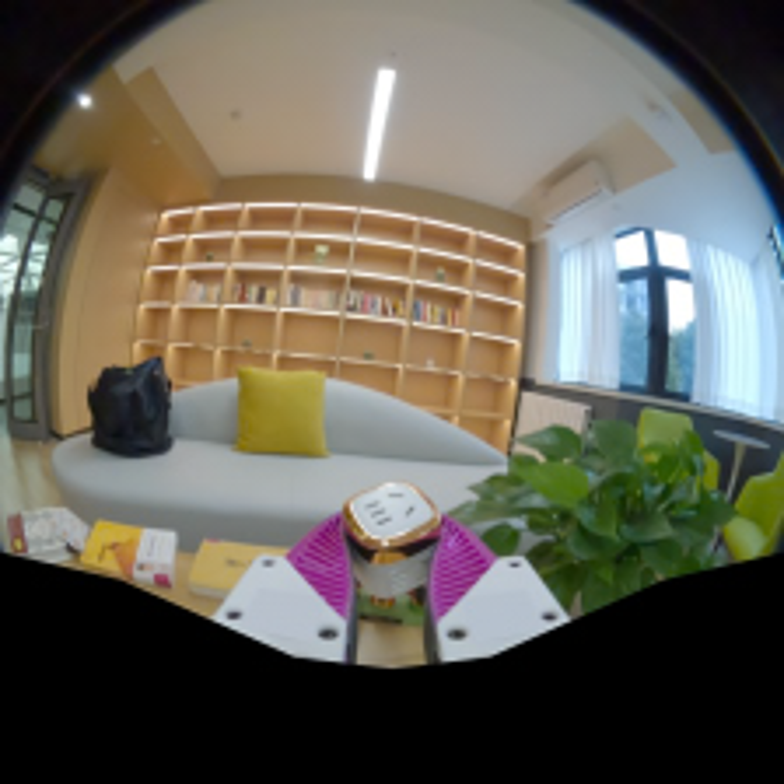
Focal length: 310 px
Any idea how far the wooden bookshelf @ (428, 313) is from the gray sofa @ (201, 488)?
Approx. 243.5 cm.
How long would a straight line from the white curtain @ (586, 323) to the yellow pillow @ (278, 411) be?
Approx. 265.8 cm.
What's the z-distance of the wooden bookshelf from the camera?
Approx. 276.9 cm.
